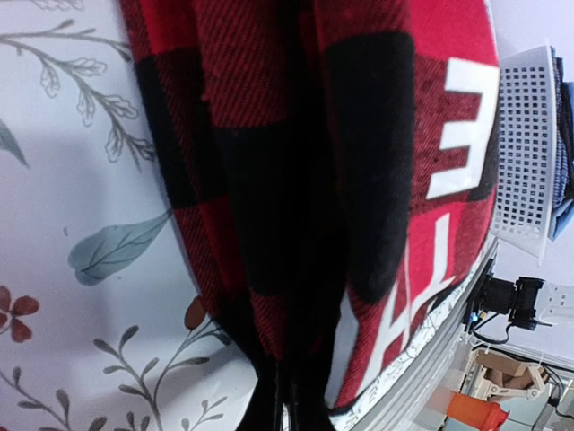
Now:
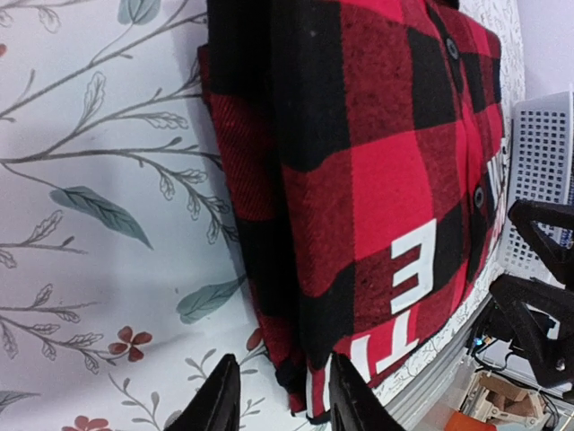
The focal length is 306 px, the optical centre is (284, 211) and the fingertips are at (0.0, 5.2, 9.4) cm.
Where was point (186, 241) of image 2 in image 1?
[75, 157]
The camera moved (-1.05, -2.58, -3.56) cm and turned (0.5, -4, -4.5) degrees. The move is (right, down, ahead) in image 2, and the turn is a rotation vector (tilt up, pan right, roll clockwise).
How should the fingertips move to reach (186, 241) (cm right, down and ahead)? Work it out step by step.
Match in image 1: (75, 157)
Lens distortion: too large to triangulate
Depth by eye ≈ 9.8 cm
Right of the camera ≈ -3.3 cm
Down from the camera ≈ 1.0 cm
From the fingertips = (right, down, depth) - fingertips = (-3.3, 1.0, 9.8) - (0.0, 5.2, 9.4) = (-3.3, -4.2, 0.4) cm
Between the fingers? no
